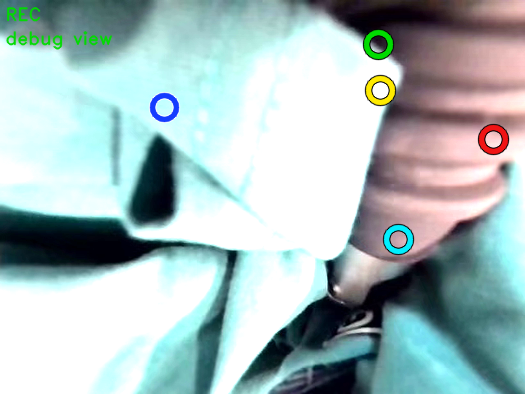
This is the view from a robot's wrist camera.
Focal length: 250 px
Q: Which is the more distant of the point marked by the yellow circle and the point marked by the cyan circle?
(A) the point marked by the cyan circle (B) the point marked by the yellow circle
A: A
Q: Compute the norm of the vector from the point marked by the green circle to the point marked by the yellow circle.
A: 1.2 centimeters
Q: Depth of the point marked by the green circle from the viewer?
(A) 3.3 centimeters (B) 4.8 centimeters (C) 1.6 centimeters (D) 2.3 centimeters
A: B
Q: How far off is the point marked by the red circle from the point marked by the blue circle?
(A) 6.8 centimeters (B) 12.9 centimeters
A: A
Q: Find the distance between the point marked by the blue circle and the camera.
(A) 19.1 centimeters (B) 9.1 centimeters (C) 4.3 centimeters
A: C
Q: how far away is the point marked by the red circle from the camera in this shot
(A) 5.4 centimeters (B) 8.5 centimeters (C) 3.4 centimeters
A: A
